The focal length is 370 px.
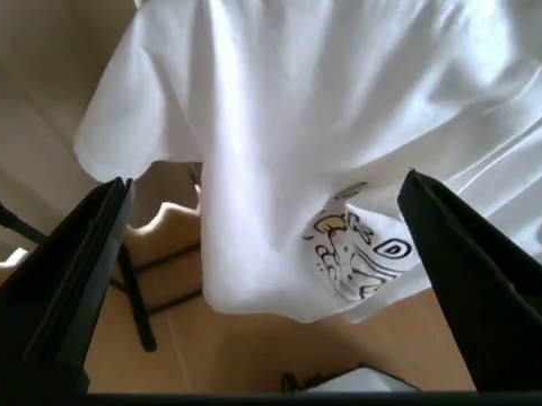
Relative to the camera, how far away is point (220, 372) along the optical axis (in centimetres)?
122.3

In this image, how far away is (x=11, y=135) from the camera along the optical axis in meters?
0.777

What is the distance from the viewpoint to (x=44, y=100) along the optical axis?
72.8 cm

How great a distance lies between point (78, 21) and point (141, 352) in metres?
1.049

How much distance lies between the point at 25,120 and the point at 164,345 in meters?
0.857

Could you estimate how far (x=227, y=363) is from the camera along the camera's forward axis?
1.235m

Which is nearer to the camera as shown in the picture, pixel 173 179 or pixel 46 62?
pixel 46 62

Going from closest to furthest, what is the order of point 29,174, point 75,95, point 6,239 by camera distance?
point 75,95 < point 29,174 < point 6,239

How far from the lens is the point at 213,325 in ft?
4.216

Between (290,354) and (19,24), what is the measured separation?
117.2 centimetres

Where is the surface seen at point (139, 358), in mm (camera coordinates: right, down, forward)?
(-456, 539, 1229)

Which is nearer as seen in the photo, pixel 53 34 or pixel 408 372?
pixel 53 34

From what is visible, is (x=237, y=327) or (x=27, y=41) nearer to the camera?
(x=27, y=41)

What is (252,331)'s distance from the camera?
1284 mm

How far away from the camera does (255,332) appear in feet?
4.209

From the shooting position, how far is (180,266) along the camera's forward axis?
136.1 centimetres

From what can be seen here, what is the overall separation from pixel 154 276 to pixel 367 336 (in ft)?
2.603

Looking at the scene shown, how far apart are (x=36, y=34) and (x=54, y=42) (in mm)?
33

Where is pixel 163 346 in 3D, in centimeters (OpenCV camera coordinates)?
(-37.7, 50.3, 124.7)

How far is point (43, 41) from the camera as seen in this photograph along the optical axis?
0.618m

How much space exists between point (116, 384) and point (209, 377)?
31.5 centimetres

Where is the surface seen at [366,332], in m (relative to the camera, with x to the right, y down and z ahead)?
(0.327, 0.449, 1.300)

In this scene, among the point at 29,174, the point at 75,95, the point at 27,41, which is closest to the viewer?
the point at 27,41
